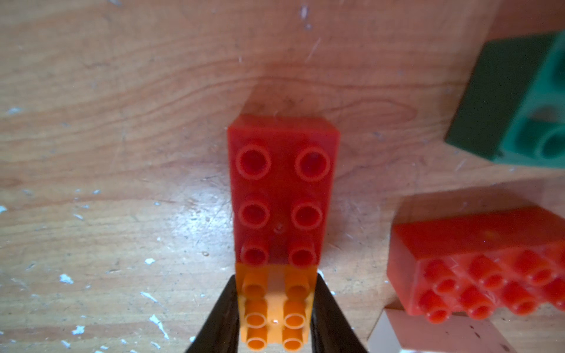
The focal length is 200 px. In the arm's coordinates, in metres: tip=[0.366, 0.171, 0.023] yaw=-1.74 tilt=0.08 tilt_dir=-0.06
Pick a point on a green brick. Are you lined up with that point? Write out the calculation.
Green brick: pixel (509, 121)
Going straight down, the gripper lands at: (278, 285)
Offset right in the picture ≈ 0.063 m
Offset up in the picture ≈ 0.074 m
Picture right, in the arm's axes = (cos(yaw), sin(yaw)) = (cos(-1.74), sin(-1.74)) = (-0.168, -0.986)
Picture up, in the arm's axes = (-sin(yaw), cos(yaw)) = (0.986, -0.168)
Move = offset right × picture right + offset up × picture up = 0.063 × (-0.168, -0.986) + 0.074 × (0.986, -0.168) = (0.062, -0.075) m
Goal = tip + move = (0.366, 0.171) + (0.062, -0.075) = (0.428, 0.096) m
Distance to move = √(0.062² + (-0.075)²) = 0.097 m
Lined up (within 0.02 m)? 0.097 ≥ 0.02, so no
